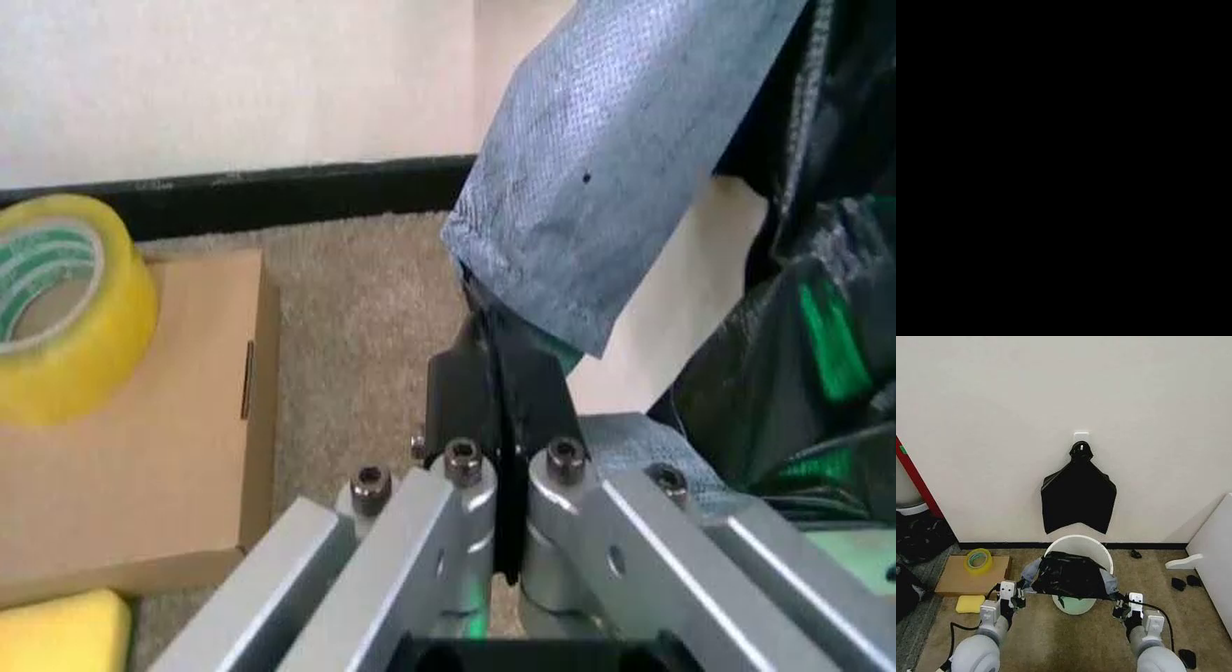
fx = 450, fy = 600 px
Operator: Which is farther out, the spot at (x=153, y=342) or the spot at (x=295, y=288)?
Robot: The spot at (x=295, y=288).
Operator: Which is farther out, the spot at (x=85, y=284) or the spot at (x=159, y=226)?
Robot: The spot at (x=159, y=226).
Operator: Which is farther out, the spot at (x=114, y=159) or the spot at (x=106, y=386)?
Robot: The spot at (x=114, y=159).
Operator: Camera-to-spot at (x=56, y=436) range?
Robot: About 286 mm.
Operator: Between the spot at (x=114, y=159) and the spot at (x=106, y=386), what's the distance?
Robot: About 180 mm.
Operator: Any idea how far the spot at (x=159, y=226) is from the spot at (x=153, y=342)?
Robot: About 151 mm.
